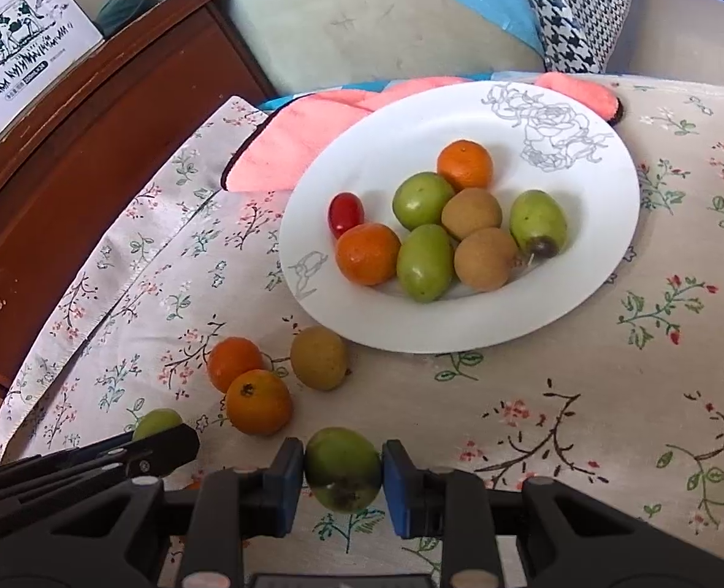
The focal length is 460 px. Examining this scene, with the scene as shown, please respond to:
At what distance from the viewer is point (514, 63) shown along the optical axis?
34.7 centimetres

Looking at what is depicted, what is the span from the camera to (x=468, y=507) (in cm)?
7.7

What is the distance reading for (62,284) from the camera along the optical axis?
35.5 cm

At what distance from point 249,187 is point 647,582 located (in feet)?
1.11

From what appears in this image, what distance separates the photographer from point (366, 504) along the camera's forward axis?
4.93 inches

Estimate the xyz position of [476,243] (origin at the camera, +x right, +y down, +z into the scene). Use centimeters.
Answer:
(5.0, -2.3, 19.3)

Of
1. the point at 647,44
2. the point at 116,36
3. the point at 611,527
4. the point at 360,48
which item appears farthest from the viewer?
the point at 647,44

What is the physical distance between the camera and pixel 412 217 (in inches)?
8.80

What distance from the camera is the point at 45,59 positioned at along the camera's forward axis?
32.7 cm

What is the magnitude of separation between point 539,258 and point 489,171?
0.199ft

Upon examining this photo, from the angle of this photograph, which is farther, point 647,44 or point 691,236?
point 647,44

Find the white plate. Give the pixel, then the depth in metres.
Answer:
(579, 273), 0.181 metres

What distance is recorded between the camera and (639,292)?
0.18m

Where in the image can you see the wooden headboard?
(58,176)

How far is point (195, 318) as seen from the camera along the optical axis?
28.4 centimetres

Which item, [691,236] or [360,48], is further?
[360,48]

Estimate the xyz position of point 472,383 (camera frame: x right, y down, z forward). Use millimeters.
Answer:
(45, 36, 179)

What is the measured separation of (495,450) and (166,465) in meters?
0.13

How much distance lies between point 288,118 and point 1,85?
290 mm
